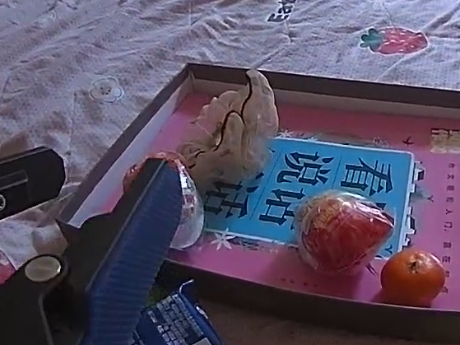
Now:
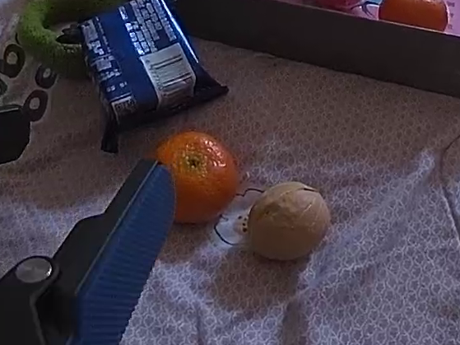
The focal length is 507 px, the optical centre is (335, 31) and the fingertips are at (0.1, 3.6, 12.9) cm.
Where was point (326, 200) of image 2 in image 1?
out of view
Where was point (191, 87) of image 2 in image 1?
out of view
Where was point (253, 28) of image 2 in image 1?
[270, 303]
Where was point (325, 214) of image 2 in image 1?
out of view
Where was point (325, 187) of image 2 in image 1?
out of view
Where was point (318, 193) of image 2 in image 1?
out of view
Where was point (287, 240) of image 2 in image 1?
out of view
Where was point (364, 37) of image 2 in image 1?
[369, 313]
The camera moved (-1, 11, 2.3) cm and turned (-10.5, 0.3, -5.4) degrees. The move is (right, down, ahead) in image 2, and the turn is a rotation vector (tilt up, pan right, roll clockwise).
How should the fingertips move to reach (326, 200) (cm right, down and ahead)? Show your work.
Same point in image 1: out of view, so can't triangulate
Estimated depth ≈ 21.2 cm
Right of the camera ≈ -0.4 cm
Down from the camera ≈ 7.3 cm
From the fingertips = (right, down, depth) - fingertips = (-0.4, 7.3, 21.2) - (0.1, 3.6, 12.9) = (-0.5, 3.7, 8.3) cm
Between the fingers? no
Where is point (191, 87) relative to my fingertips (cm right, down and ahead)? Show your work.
Same point in image 1: out of view, so can't triangulate
Estimated depth ≈ 23.4 cm
Right of the camera ≈ -6.9 cm
Down from the camera ≈ 2.7 cm
From the fingertips = (right, down, depth) - fingertips = (-6.9, 2.7, 23.4) - (0.1, 3.6, 12.9) = (-7.0, -0.9, 10.5) cm
Between the fingers? no
